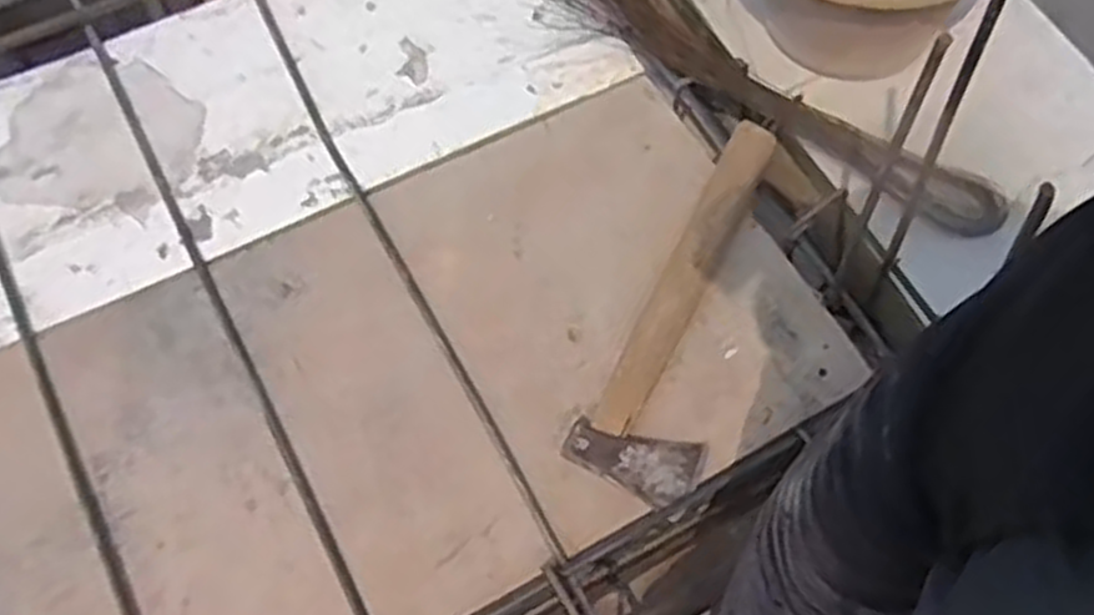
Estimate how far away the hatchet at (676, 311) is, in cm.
76.7
